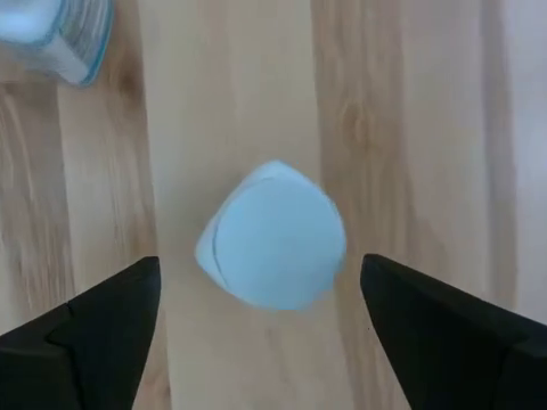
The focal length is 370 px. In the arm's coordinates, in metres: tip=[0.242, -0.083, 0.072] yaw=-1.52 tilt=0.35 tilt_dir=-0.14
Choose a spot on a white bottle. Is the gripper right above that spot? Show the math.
White bottle: pixel (52, 30)
Where the gripper would land: (261, 272)
Gap right in the image ≈ -0.070 m
Gap up in the image ≈ 0.082 m
Image right, in the arm's axes = (cos(yaw), sin(yaw)) = (cos(-1.52), sin(-1.52)) = (0.051, -0.999)
Image up, in the arm's axes = (-sin(yaw), cos(yaw)) = (0.999, 0.051)
Move = gap right * image right + gap up * image up = -0.070 * (0.051, -0.999) + 0.082 * (0.999, 0.051) = (0.078, 0.074) m
New position = tip + move = (0.242, -0.083) + (0.078, 0.074) = (0.320, -0.009) m
Length of the move = sqrt(0.078^2 + 0.074^2) = 0.108 m
Lined up (within 0.02 m)? 0.108 >= 0.02, so no
